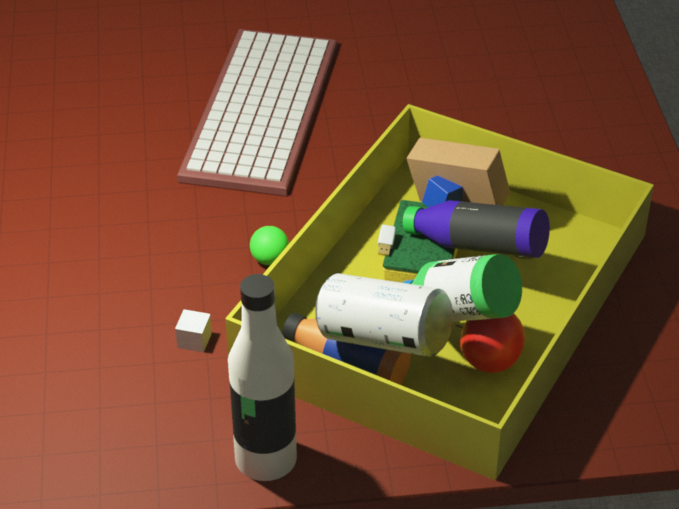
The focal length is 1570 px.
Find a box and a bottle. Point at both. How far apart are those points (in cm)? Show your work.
Box: pixel (460, 170), depth ≈ 170.3 cm
Bottle: pixel (482, 227), depth ≈ 163.8 cm
Difference in the image plane ≈ 6.5 cm
Depth difference = 170.3 - 163.8 = 6.5 cm
Total distance = sqrt(difference in the image plane^2 + depth difference^2) = sqrt(6.5^2 + 6.5^2) = 9.2 cm
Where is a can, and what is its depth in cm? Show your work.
Position in the image: (384, 314)
Opposite edges: (316, 302), (451, 325)
Size in pixels = sqrt((451 - 316)^2 + (325 - 302)^2) = 137 px
Physical size ≈ 13.4 cm
Distance = focal length * physical size / size in pixels = 1570 * 13.4 / 137 = 153.6 cm
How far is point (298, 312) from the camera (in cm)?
167.4
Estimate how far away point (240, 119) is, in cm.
189.5
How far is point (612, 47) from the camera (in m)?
2.03
